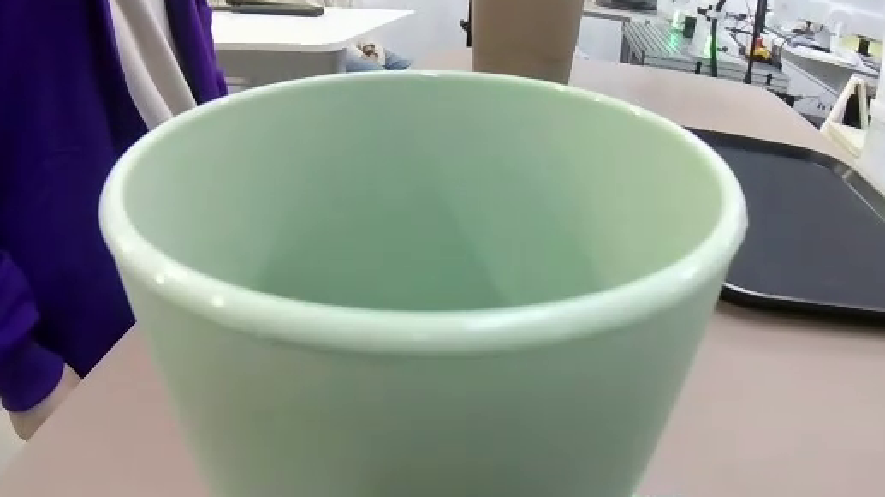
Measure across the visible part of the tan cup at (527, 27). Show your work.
Physical span ≈ 7.8 cm
Edges: (472, 20), (578, 35)
Span in pixels = √((578 − 472)² + (35 − 20)²) = 107 px
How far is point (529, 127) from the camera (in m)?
0.11
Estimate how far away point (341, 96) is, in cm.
10.5
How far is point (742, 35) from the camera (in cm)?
207.4
